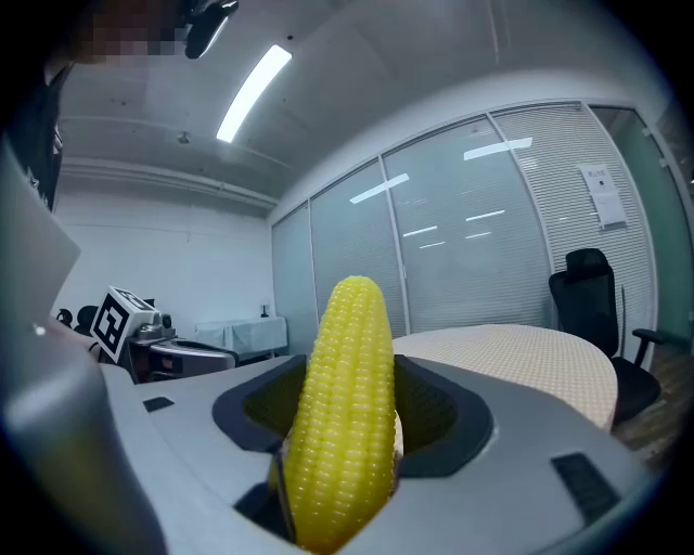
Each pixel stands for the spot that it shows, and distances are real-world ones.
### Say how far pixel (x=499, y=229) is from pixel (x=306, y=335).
225.4 cm

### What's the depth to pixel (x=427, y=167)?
113.7 cm

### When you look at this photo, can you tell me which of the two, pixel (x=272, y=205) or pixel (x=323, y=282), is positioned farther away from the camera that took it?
Pixel (x=272, y=205)

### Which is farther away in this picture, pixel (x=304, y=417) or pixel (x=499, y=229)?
Pixel (x=499, y=229)

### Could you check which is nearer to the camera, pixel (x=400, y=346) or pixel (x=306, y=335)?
Pixel (x=400, y=346)

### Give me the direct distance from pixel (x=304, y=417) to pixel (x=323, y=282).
179.1 cm

